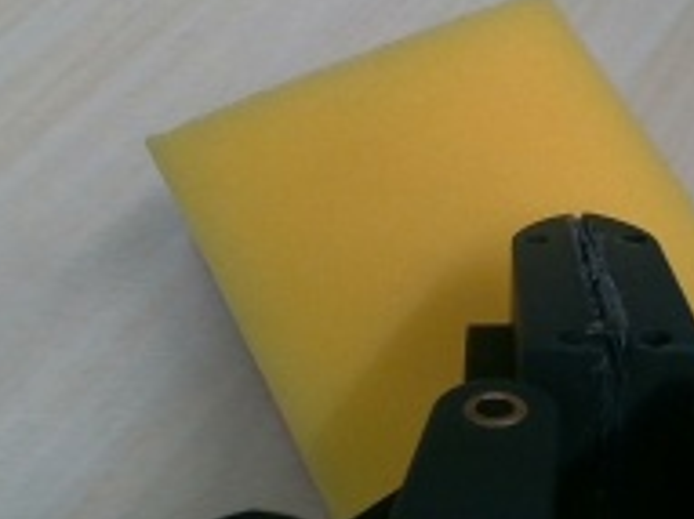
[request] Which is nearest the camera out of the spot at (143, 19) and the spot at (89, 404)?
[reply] The spot at (89, 404).
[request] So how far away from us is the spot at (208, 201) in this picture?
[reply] 12.0 cm.
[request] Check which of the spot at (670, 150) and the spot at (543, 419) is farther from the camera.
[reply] The spot at (670, 150).
